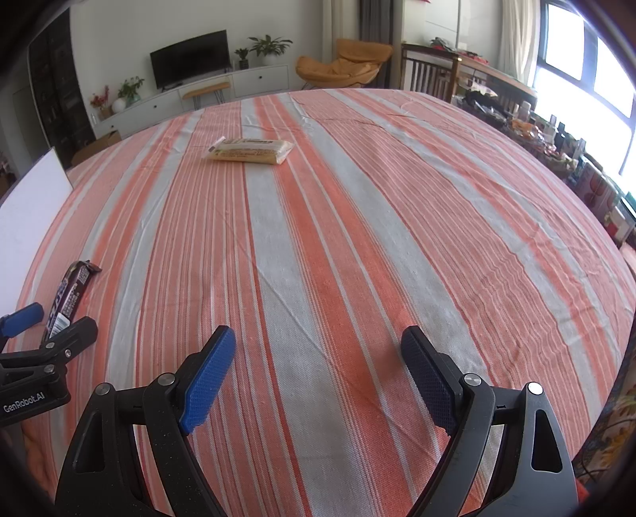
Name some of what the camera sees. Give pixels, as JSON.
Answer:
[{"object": "white board", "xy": [30, 195]}]

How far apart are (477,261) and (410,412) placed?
114mm

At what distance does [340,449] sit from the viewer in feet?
0.28

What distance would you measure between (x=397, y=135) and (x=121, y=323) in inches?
13.93

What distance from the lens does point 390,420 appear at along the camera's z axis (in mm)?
92

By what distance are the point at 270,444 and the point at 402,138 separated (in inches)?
13.17

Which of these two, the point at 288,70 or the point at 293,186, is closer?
the point at 293,186

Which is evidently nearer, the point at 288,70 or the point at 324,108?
the point at 324,108

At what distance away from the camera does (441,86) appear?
1.34 m

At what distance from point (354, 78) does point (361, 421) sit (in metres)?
1.97

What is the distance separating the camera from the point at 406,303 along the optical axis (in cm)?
13.1

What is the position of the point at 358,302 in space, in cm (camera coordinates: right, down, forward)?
(2.4, 2.2, 13.3)

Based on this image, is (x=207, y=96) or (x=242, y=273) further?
(x=207, y=96)

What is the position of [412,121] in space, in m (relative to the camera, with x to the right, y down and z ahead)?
(0.159, -0.230, 0.329)

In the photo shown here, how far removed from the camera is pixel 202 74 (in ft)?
6.08

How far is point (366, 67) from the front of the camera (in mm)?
1356

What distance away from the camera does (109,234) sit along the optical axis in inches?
7.07

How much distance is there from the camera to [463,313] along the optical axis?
12.3 cm
